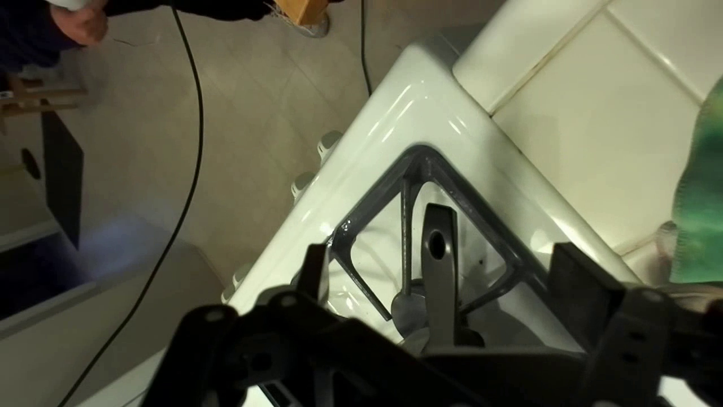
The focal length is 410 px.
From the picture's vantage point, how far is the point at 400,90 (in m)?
0.295

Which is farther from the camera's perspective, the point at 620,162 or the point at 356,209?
the point at 356,209

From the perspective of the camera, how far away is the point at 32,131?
3.767m

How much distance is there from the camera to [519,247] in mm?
288

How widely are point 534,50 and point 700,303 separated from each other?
0.157m

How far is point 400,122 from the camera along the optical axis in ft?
0.999

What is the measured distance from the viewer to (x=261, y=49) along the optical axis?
5.415ft

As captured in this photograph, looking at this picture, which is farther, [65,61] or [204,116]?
[65,61]

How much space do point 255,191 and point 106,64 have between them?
133.6 centimetres

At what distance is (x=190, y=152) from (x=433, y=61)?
2.285 meters

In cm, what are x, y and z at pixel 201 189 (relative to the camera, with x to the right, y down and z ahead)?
(-93.4, -9.8, 238.3)

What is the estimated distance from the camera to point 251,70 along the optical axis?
1.732 m

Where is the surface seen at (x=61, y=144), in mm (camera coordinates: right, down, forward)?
(-2535, -517, 3476)

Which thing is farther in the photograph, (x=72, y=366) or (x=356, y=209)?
(x=72, y=366)

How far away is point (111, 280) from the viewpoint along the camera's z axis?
4.074 metres

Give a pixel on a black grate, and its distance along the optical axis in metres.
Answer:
(477,213), 0.293 metres

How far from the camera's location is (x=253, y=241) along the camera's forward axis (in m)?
2.272

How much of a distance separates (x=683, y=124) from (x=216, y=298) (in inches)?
107.35
